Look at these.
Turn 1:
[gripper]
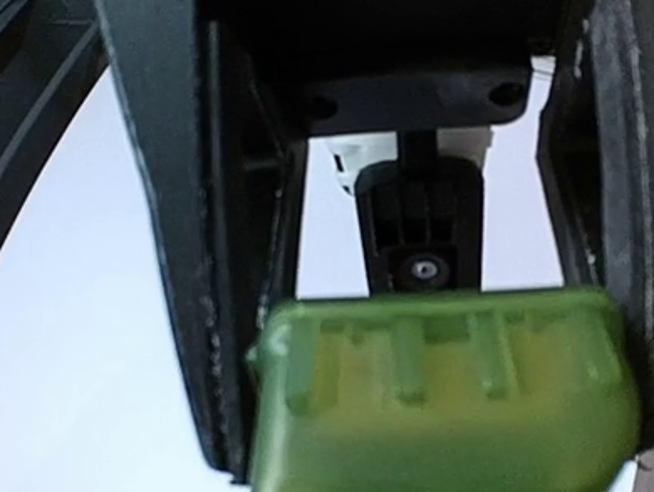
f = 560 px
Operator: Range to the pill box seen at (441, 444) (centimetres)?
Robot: 5
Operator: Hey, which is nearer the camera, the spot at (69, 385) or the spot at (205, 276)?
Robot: spot at (205, 276)
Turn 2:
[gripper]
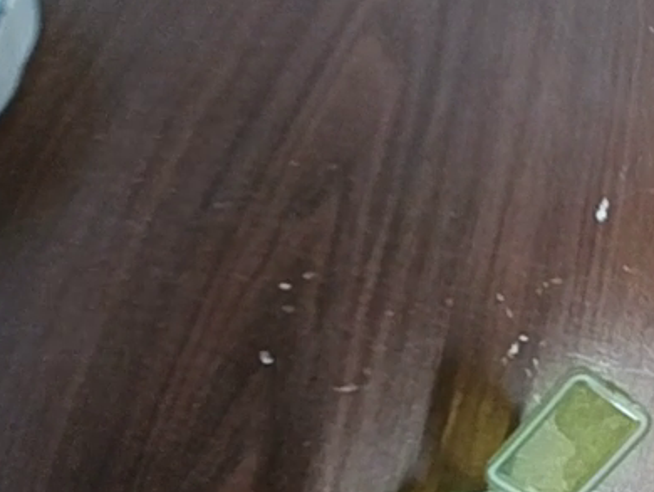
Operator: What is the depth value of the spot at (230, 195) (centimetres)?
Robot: 17
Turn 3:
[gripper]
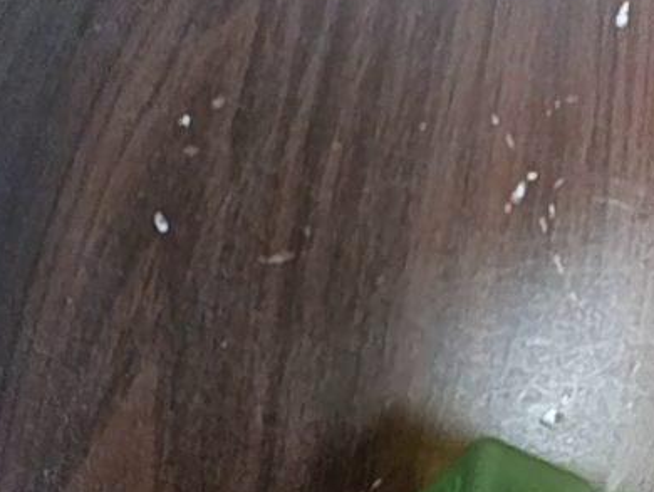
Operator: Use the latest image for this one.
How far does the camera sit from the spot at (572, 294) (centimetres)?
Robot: 11
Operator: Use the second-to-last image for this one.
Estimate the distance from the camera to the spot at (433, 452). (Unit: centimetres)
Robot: 16
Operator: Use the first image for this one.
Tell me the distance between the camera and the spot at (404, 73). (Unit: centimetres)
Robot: 10
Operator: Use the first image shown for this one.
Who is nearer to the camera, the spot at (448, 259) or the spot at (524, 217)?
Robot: spot at (448, 259)
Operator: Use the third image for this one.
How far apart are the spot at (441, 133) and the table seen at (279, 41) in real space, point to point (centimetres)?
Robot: 4
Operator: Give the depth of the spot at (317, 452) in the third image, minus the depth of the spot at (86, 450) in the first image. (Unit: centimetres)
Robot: -56
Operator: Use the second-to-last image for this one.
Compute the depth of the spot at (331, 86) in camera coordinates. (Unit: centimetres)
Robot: 19
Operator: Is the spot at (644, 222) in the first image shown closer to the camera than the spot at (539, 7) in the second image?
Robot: Yes.
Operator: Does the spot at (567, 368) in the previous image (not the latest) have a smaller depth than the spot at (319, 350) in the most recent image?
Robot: No.
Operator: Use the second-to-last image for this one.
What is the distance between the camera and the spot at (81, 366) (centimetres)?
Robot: 16
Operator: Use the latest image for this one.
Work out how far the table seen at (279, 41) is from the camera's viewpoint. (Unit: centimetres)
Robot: 12
